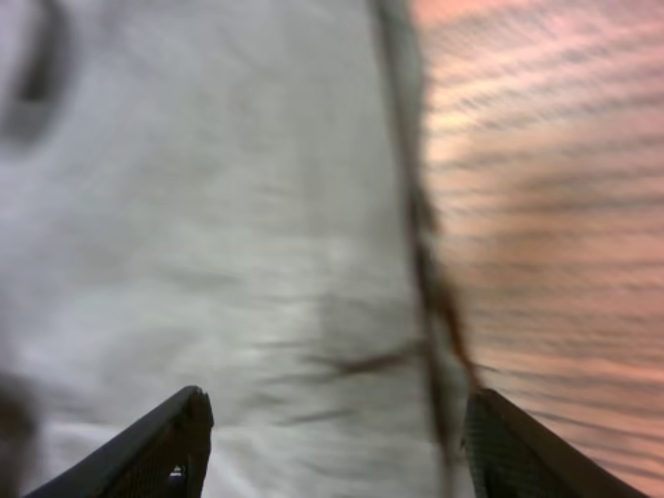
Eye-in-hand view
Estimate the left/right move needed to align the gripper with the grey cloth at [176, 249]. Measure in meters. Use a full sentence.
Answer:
I need to move sideways to line up with the grey cloth at [176, 249], and the move is 0.070 meters to the left.
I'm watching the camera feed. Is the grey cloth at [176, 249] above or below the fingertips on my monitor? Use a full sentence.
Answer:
The grey cloth at [176, 249] appears above the fingertips in the photo.
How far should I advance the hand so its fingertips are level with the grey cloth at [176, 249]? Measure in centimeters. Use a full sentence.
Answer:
Depth-wise, along the approach, the grey cloth at [176, 249] lies in front of the fingers by 10.5 centimeters.
